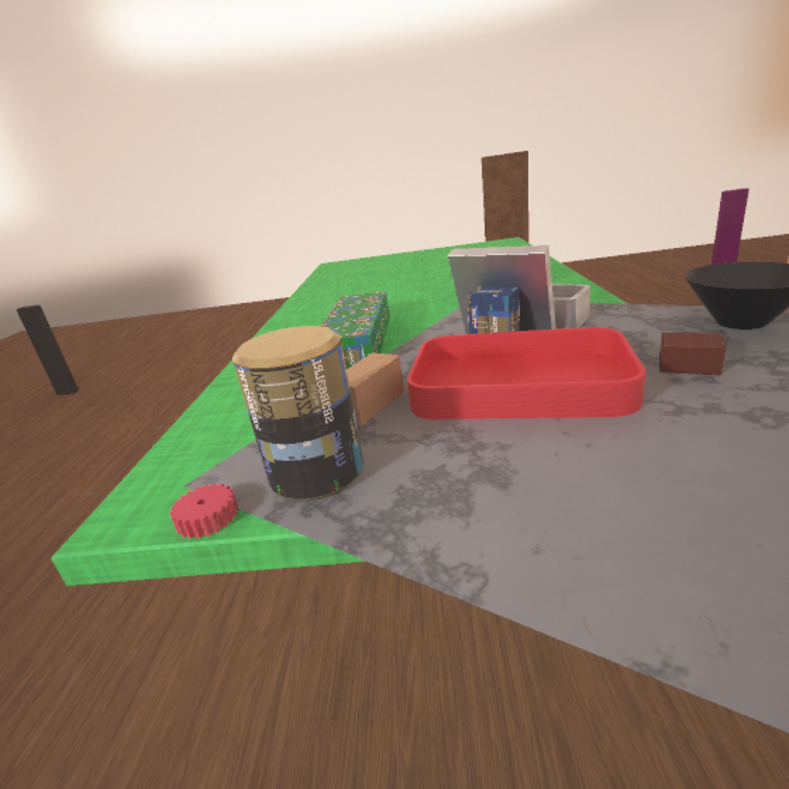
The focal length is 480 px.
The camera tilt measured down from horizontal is 25 deg.
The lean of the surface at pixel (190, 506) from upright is 89 deg.
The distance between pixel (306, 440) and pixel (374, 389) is 14 centimeters.
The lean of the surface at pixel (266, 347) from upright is 90 deg.
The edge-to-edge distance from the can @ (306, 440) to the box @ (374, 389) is 4 centimeters.
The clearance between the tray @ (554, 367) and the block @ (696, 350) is 3 centimeters.
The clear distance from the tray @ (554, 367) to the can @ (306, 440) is 7 centimeters.
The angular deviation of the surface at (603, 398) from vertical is 0 deg.
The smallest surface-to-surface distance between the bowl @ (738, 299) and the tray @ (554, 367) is 11 centimeters.
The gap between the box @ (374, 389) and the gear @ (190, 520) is 13 centimeters.
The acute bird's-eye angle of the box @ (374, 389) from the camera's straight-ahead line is 35 deg.
